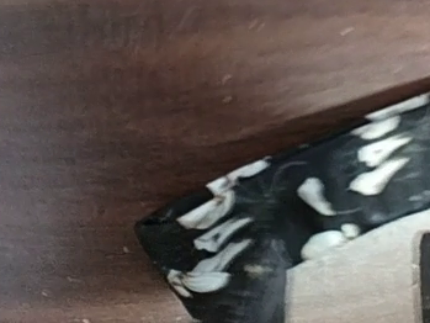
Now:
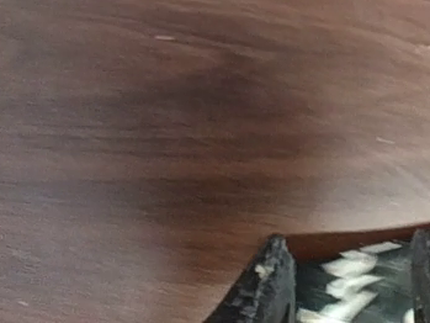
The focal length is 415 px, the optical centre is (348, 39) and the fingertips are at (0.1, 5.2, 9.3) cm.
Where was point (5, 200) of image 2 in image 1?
out of view
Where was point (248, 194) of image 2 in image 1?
[90, 16]
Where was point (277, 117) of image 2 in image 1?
out of view
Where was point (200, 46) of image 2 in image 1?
out of view
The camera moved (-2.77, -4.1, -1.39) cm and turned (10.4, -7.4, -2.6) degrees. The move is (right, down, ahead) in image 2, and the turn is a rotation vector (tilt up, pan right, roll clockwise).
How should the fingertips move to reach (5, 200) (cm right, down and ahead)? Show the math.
Same point in image 1: out of view, so can't triangulate
Depth ~ 10.2 cm
Right of the camera ~ -11.9 cm
Down from the camera ~ 5.6 cm
From the fingertips = (right, down, depth) - fingertips = (-11.9, 5.6, 10.2) - (0.1, 5.2, 9.3) = (-12.0, 0.4, 0.9) cm
Between the fingers? no
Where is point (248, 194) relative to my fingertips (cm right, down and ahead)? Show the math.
Same point in image 1: (90, 16)
Lens distortion: too large to triangulate
Depth ~ 12.7 cm
Right of the camera ~ -3.3 cm
Down from the camera ~ 5.1 cm
From the fingertips = (right, down, depth) - fingertips = (-3.3, 5.1, 12.7) - (0.1, 5.2, 9.3) = (-3.4, -0.1, 3.4) cm
Between the fingers? no
